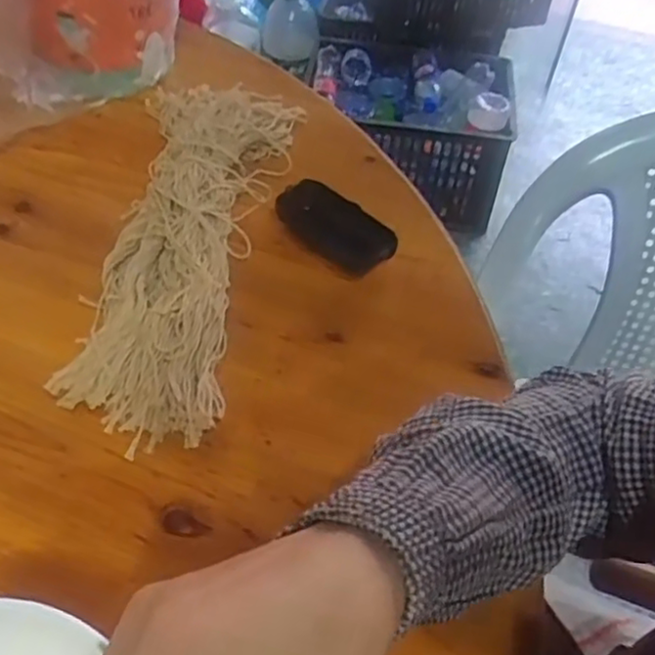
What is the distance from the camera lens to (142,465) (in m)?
0.454

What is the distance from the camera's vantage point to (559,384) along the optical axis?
0.376 m

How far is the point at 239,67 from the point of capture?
2.549 ft

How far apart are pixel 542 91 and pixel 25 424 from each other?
211.2 centimetres

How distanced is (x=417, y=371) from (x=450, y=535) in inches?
10.77

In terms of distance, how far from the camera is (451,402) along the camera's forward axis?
1.162 ft

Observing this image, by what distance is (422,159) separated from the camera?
1618mm

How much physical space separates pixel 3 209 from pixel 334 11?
1514mm

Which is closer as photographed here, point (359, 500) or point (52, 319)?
point (359, 500)

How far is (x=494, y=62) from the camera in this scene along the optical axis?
65.17 inches

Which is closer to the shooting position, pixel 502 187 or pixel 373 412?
pixel 373 412

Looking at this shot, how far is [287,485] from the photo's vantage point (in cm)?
45.2

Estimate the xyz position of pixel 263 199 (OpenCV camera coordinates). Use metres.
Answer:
(-0.058, -0.115, 0.622)

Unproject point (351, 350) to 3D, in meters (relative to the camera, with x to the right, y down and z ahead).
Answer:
(0.018, 0.018, 0.527)

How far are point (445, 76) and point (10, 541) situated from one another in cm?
151.1

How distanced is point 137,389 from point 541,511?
28.3 centimetres

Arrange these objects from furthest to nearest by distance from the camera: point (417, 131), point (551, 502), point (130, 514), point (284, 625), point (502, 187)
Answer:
point (502, 187)
point (417, 131)
point (130, 514)
point (551, 502)
point (284, 625)

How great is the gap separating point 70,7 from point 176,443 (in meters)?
0.423

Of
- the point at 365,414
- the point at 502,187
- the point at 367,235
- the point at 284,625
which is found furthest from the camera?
the point at 502,187

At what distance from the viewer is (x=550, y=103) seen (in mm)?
2164

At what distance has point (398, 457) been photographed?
28.4cm

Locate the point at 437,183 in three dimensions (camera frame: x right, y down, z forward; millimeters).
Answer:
(273, -357, 1711)
